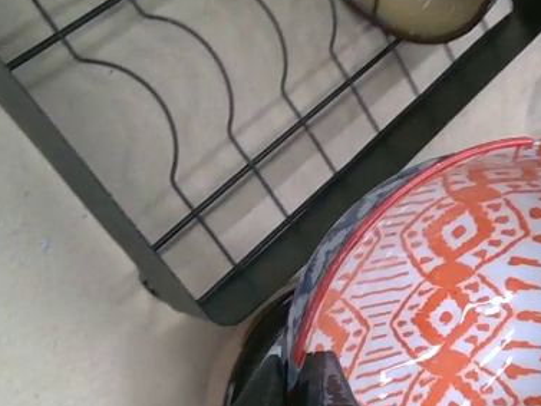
point <178, 385> distance from lens (cm): 30.1
point <65, 71> distance from lens (cm): 28.2
nearest to cam (point <46, 126>|point <105, 248>): point <46, 126>
